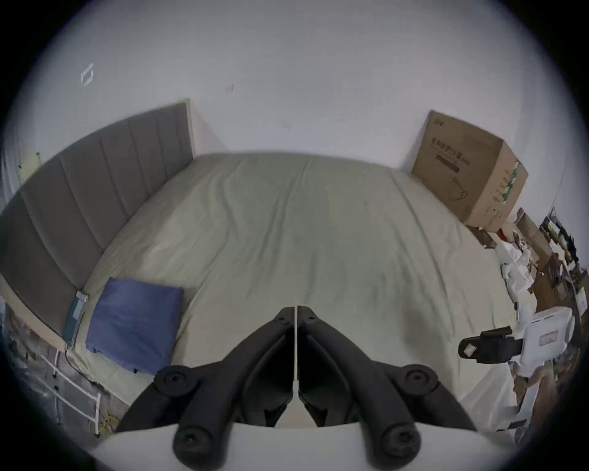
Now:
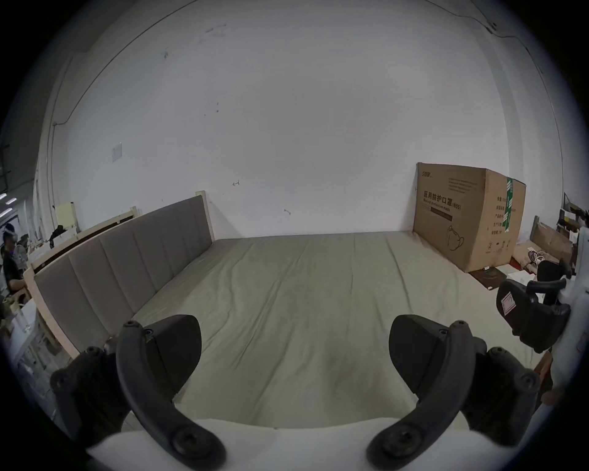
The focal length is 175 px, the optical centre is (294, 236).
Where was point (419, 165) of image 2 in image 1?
[432, 112]
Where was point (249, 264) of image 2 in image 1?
[244, 178]
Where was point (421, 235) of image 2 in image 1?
[421, 178]
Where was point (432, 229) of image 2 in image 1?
[435, 176]
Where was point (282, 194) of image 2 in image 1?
[283, 106]
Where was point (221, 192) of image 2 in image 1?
[209, 100]
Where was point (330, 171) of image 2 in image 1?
[342, 91]
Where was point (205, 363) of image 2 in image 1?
[204, 306]
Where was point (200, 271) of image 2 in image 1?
[182, 188]
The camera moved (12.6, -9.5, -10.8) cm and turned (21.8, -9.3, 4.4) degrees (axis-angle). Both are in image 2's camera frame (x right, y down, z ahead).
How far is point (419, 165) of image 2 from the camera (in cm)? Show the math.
In image 1: (432, 112)
Lens distortion: too large to triangulate
Depth ~ 93.8 cm
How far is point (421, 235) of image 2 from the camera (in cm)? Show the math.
In image 1: (421, 178)
Lens distortion: too large to triangulate
Depth ~ 100.1 cm
